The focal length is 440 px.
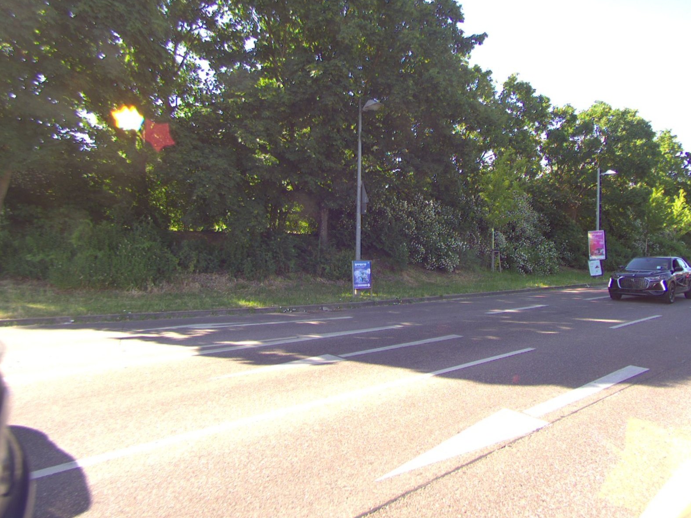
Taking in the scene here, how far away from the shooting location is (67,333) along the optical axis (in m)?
8.19

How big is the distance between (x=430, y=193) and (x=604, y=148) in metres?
12.9

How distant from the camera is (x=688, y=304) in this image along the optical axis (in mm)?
13167

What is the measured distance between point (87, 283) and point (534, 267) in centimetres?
2179

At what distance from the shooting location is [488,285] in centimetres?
1778

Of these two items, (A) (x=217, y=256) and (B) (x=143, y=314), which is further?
(A) (x=217, y=256)

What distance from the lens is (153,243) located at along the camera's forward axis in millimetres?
13248

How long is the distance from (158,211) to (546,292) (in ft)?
52.9

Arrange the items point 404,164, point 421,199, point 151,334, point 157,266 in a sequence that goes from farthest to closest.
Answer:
point 421,199 > point 404,164 > point 157,266 > point 151,334

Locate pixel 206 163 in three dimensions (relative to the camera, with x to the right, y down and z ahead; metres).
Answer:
(-3.99, -2.63, 12.45)

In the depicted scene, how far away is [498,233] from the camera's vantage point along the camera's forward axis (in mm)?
26203

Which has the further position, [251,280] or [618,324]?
[251,280]

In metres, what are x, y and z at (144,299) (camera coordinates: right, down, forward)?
(-5.46, 1.06, 11.78)

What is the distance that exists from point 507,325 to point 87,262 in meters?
11.1

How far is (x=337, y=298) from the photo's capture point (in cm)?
1325

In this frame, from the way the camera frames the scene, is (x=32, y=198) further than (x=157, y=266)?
Yes

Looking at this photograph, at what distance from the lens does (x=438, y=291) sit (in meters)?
15.5

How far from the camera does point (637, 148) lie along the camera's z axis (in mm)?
29522

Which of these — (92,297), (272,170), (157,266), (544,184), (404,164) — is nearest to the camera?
(92,297)

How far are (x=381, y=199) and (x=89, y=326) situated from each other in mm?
14073

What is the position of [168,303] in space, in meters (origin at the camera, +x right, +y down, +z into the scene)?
(-4.53, 1.11, 11.15)

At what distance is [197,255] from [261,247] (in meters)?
2.23

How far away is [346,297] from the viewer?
13.5m
